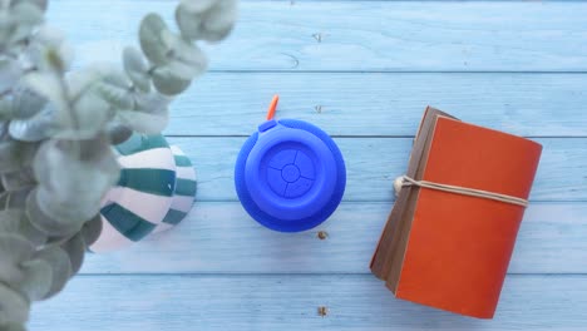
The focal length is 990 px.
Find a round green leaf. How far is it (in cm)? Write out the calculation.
Location: (74, 178)
Edge pixels: (43, 228), (103, 136)
Span in pixels = √((103 − 43)² + (228 − 136)²) = 110 px
Real span ≈ 5.8 cm
Distance = focal length × real span ÷ span in pixels = 990 × 5.8 ÷ 110 = 52.2 cm
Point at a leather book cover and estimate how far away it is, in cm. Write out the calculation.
Location: (457, 223)
Edge pixels: (429, 304), (484, 128)
Span in pixels = √((484 − 429)² + (304 − 128)²) = 184 px
Real span ≈ 14.0 cm
Distance = focal length × real span ÷ span in pixels = 990 × 14.0 ÷ 184 = 75.3 cm
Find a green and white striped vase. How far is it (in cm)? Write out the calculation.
Location: (146, 192)
Edge pixels: (108, 251), (174, 146)
Span in pixels = √((174 − 108)² + (251 − 146)²) = 124 px
Real span ≈ 8.5 cm
Distance = focal length × real span ÷ span in pixels = 990 × 8.5 ÷ 124 = 67.9 cm
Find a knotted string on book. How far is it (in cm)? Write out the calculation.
Location: (458, 191)
Edge pixels: (395, 181), (527, 202)
Span in pixels = √((527 − 395)² + (202 − 181)²) = 134 px
Real span ≈ 10.6 cm
Distance = focal length × real span ÷ span in pixels = 990 × 10.6 ÷ 134 = 78.3 cm
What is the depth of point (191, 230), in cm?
80.9
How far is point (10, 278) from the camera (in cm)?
53.8
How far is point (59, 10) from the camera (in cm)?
81.5
